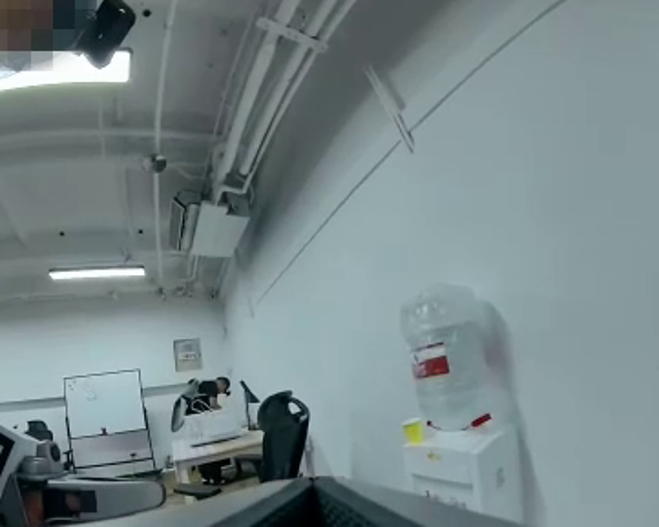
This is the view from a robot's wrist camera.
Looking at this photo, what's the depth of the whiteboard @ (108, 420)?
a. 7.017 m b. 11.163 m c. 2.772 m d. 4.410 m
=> c
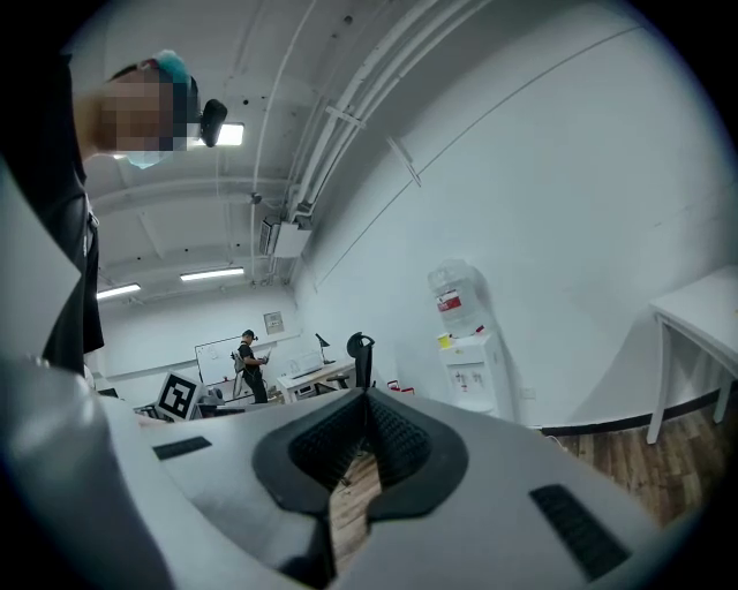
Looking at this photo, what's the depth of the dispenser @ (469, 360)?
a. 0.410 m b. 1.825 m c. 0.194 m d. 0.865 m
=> d
